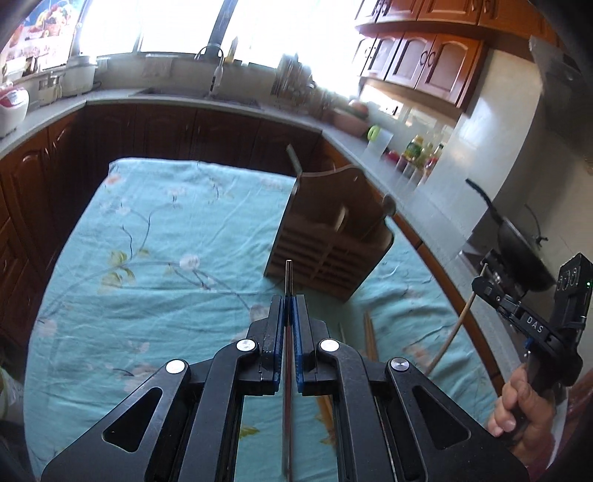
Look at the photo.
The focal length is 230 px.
1. Tell me the distance between the camera and the teal floral tablecloth at pixel (156,237). Report lengths in mm.
Looks like 320mm.
2. Is it the wooden utensil holder at pixel (326,237) or the tap at pixel (217,74) that's closer to the camera?
The closer one is the wooden utensil holder.
3. What's the camera's distance to point (331,76), in mm?
Its depth is about 1545mm.
4. How distant is the teal floral tablecloth at pixel (156,237) from the wooden utensil holder at pixel (326,237), in mm?
258mm or so.
5. Please compare point (320,244) and point (390,220) and say which is nearer to the camera.
Looks like point (320,244).
6. Find the distance between point (164,317) and the camera. Report lengths in mm.
Roughly 237mm from the viewpoint.
